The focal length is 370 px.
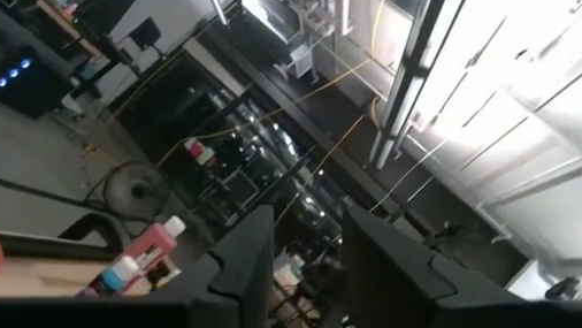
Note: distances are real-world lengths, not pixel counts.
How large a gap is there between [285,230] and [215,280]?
4.906m

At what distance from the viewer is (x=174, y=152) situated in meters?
4.855

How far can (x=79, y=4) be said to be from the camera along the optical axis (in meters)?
3.300

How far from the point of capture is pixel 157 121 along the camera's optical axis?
5.036 meters

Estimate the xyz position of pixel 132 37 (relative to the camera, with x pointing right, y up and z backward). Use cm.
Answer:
(-177.2, 141.7, -406.5)

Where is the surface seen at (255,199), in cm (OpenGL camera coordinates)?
(-46.3, -46.5, -490.3)

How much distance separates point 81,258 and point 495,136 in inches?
150.09

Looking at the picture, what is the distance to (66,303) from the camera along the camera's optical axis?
1.36 inches

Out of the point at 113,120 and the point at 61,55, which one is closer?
the point at 61,55

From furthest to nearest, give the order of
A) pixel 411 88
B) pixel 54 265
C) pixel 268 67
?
pixel 268 67 → pixel 411 88 → pixel 54 265

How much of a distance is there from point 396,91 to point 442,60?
0.537 m

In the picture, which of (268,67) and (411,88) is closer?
(411,88)

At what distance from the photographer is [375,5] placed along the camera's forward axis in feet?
11.477

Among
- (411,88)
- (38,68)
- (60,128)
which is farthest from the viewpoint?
(60,128)

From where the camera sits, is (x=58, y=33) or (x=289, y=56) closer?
(x=58, y=33)

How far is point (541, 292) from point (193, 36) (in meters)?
5.511

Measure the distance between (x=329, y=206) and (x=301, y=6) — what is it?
2.520 meters

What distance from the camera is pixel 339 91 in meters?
5.389

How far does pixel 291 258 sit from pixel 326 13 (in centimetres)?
267.6

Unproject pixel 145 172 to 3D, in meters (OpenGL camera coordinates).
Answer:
(-1.286, -0.070, -3.257)

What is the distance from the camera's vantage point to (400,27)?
136.46 inches

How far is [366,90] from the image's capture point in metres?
4.970

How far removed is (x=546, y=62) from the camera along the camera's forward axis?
8.267 feet
